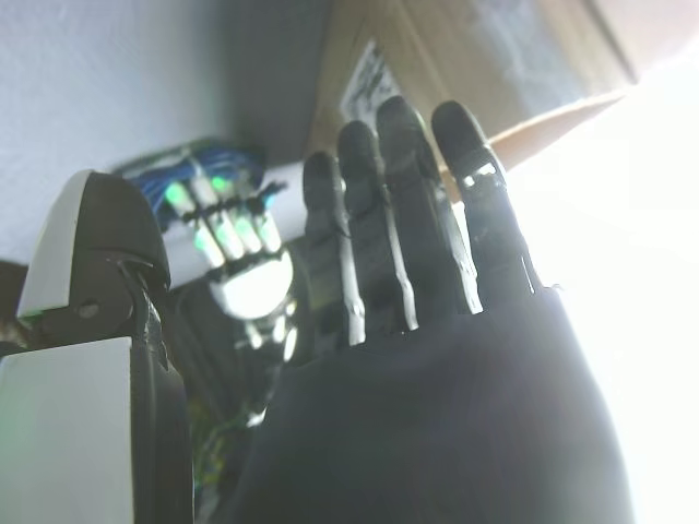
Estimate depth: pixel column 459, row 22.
approximately 19.8 centimetres
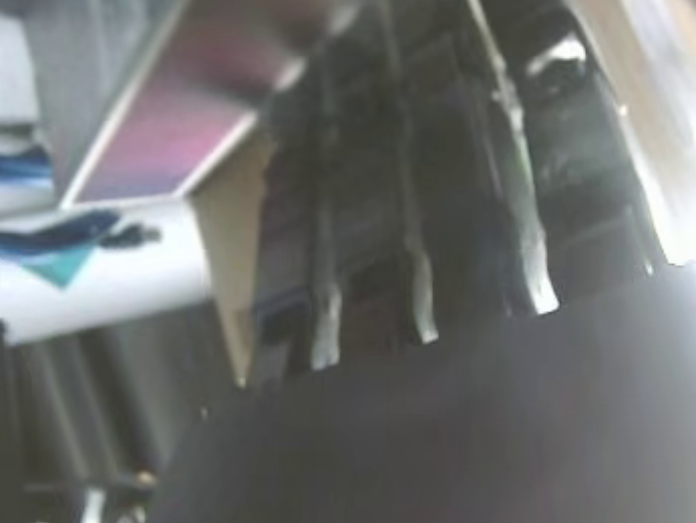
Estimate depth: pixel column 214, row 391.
approximately 92.1 centimetres
